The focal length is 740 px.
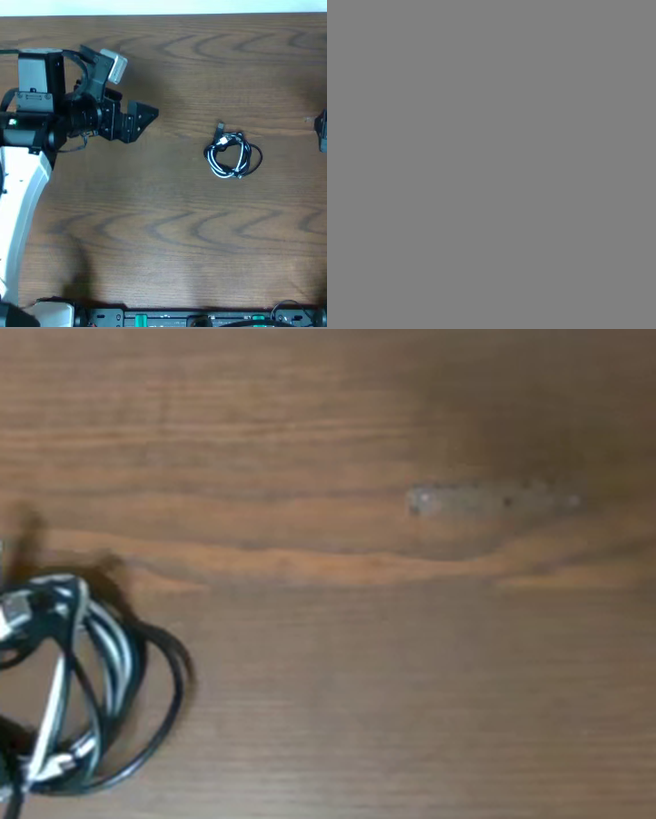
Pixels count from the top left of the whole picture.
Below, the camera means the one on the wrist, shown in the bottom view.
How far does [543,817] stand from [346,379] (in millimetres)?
235

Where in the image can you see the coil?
(53, 690)

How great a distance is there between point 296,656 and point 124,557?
102 millimetres

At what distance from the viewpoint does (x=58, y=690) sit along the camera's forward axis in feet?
1.06

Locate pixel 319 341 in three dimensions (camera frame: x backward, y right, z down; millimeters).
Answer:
(-395, -5, -120)

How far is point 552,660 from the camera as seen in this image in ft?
1.15

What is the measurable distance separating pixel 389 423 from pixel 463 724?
0.15m

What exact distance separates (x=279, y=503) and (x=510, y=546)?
0.12 metres

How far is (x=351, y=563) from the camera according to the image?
0.37m

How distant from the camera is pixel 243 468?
0.38 m

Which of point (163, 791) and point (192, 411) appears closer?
point (163, 791)

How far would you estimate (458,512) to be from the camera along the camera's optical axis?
1.211 feet

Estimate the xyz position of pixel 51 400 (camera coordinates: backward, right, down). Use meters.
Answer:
(-0.400, -0.149, -0.093)

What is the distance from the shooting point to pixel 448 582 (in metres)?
0.36

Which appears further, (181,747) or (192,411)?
(192,411)

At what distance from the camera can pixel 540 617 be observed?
35.5cm

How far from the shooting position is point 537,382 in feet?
1.25

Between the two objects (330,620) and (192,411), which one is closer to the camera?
(330,620)
